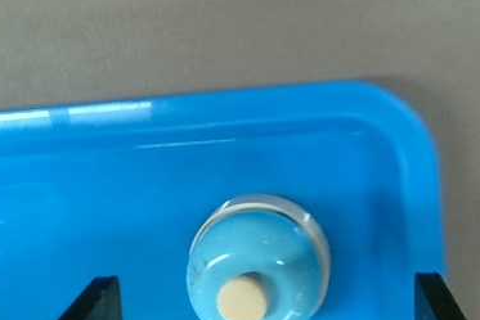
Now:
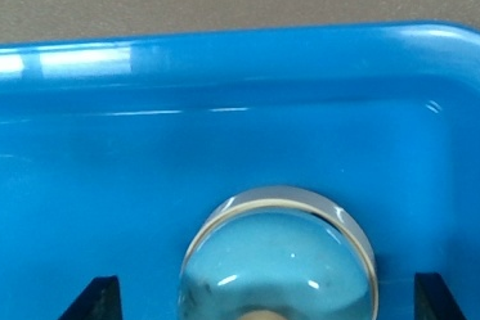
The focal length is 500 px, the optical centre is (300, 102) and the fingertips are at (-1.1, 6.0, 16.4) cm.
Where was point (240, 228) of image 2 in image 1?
[228, 223]
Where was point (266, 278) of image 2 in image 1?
[246, 256]
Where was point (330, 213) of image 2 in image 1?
[290, 211]
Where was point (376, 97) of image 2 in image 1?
[319, 129]
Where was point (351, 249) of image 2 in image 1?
[306, 236]
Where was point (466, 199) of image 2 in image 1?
[384, 198]
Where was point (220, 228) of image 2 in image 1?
[215, 223]
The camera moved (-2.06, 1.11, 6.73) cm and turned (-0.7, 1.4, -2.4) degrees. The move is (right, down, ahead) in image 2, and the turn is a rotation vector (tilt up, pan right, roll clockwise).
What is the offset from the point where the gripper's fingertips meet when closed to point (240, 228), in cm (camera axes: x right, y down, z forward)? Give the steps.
In image 1: (228, 223)
Lens distortion: small
Corrected for the turn = (228, 223) rotated by (0.7, -1.4, 2.4) degrees = (211, 214)
Parallax in x = 211 − 240 = -29 px
Pixels from centre = 211 − 300 = -89 px
Depth = (focal length × move right − pixels from centre × move ahead) ÷ parallax = (500 × (-2.06) − (-89) × 6.73) ÷ (-29) = (-1030 − (-598.97)) ÷ (-29) = -431.03 ÷ (-29) = 14.9 cm
Right of the camera = (x − centre x) × depth ÷ focal length = (240 − 300) × 14.9 ÷ 500 = -1.8 cm
Down from the camera = (y − centre y) × depth ÷ focal length = (228 − 102) × 14.9 ÷ 500 = 3.8 cm
Offset = (right, down, depth) − fingertips = (-1.8, 3.8, 14.9) − (-1.1, 6.0, 16.4) = (-0.7, -2.2, -1.5) cm
Between the fingers? no
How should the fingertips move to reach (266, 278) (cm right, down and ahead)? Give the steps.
In image 1: (246, 256)
Lens distortion: small
Corrected for the turn = (246, 256) rotated by (0.7, -1.4, 2.4) degrees = (228, 247)
Parallax in x = 228 − 266 = -38 px
Pixels from centre = 228 − 300 = -72 px
Depth = (focal length × move right − pixels from centre × move ahead) ÷ parallax = (500 × (-2.06) − (-72) × 6.73) ÷ (-38) = (-1030 − (-484.56)) ÷ (-38) = -545.44 ÷ (-38) = 14.4 cm
Right of the camera = (x − centre x) × depth ÷ focal length = (266 − 300) × 14.4 ÷ 500 = -1.0 cm
Down from the camera = (y − centre y) × depth ÷ focal length = (278 − 102) × 14.4 ÷ 500 = 5.1 cm
Offset = (right, down, depth) − fingertips = (-1.0, 5.1, 14.4) − (-1.1, 6.0, 16.4) = (0.1, -0.9, -2.0) cm
Between the fingers? maybe
